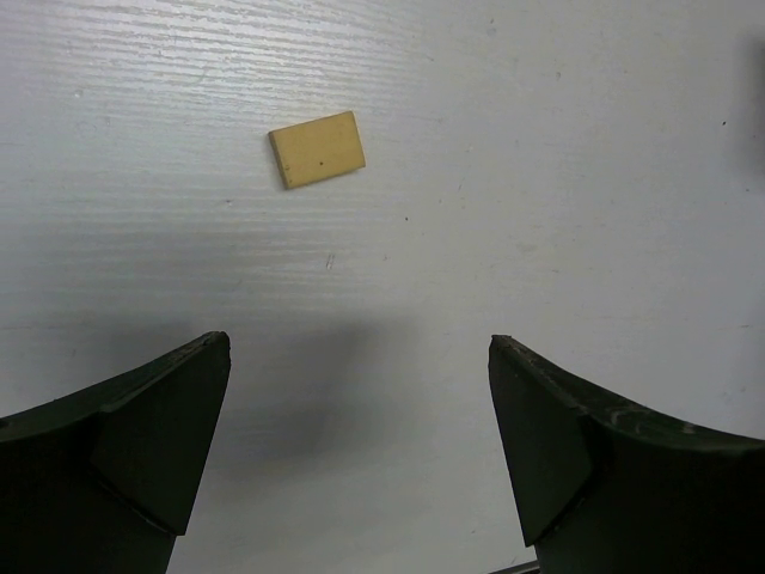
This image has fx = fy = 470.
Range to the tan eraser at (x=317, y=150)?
~7.1 in
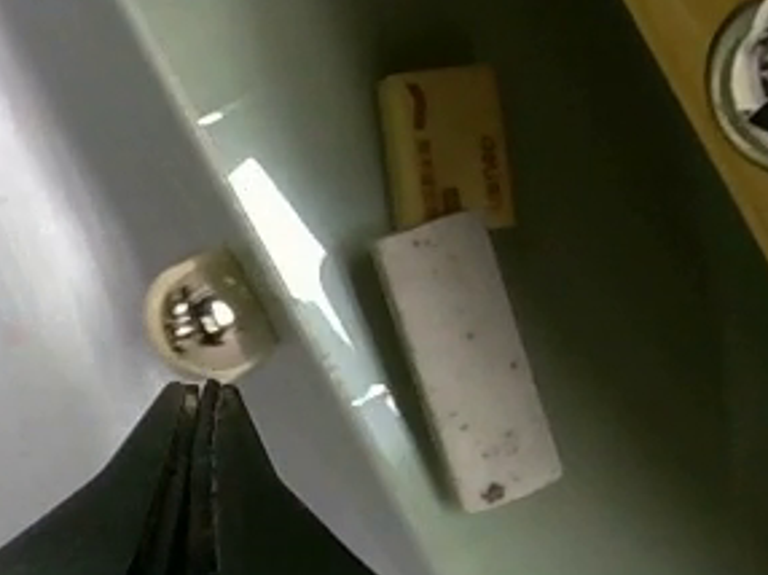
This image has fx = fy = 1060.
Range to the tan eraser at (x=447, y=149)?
~8.0 in
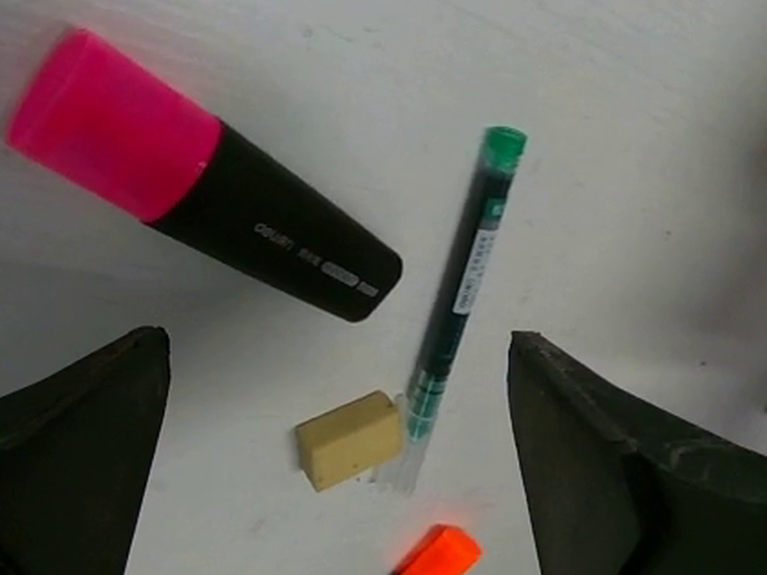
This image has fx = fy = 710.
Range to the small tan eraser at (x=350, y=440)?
~8.9 in
